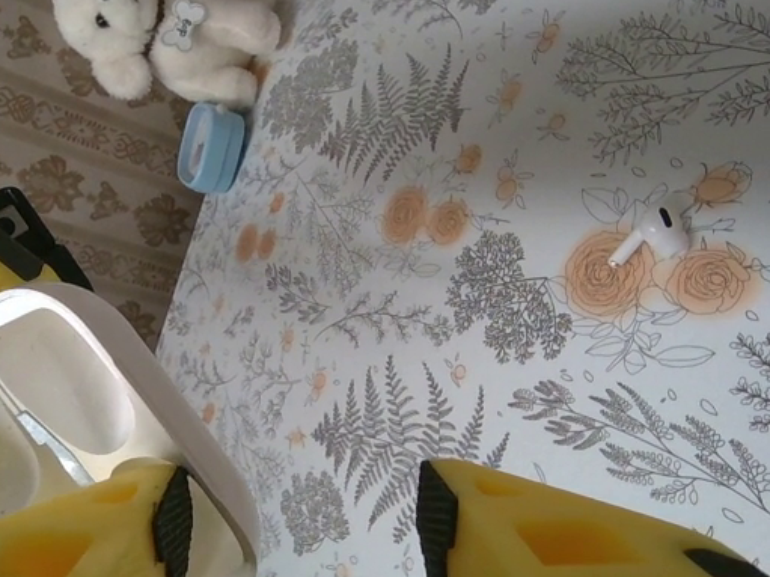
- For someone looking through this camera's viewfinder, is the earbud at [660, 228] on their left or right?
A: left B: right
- B: right
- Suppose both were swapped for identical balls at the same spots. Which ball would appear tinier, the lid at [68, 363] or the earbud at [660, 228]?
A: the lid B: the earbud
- B: the earbud
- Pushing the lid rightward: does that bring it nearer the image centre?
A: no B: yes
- B: yes
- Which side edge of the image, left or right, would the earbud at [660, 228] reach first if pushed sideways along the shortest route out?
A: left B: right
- B: right
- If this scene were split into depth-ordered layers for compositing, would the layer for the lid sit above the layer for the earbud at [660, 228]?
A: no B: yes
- B: yes
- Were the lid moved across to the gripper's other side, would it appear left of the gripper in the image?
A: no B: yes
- A: no
